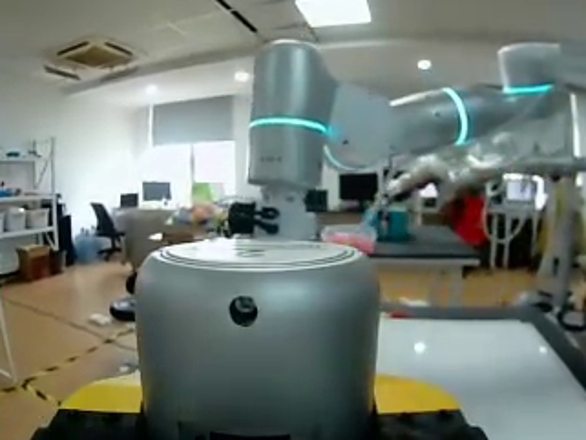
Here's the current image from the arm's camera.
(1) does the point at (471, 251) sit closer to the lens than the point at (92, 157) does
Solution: Yes
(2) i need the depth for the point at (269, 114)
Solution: 1.5 feet
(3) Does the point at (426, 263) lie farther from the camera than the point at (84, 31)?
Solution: No
